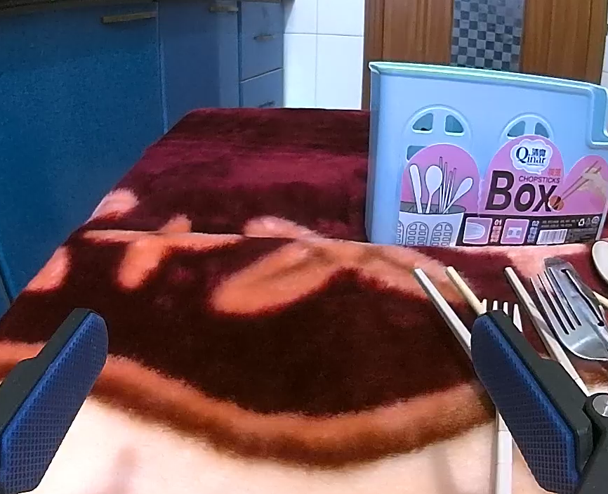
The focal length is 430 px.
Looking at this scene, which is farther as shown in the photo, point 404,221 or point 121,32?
point 121,32

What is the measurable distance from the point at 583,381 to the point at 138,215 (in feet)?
0.990

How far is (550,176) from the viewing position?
249 millimetres

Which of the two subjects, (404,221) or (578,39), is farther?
(578,39)

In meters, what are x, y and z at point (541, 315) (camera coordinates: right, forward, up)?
(0.119, 0.194, -0.038)

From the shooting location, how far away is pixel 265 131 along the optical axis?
0.468 m

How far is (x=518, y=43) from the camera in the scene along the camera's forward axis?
1224 mm

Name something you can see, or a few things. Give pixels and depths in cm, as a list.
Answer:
- blanketed counter (233, 480): 13.3 cm

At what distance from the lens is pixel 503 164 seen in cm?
24.6

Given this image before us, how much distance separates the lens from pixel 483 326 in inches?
4.12

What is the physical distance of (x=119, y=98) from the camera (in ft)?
2.288

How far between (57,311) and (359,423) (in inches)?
6.18

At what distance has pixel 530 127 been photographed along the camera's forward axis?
23.6cm

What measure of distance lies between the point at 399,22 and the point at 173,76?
0.861m

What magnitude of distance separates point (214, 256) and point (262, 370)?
0.092 metres

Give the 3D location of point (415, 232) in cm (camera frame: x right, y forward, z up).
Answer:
(7.2, 27.3, 0.8)

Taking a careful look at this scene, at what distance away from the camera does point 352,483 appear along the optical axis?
0.435 ft
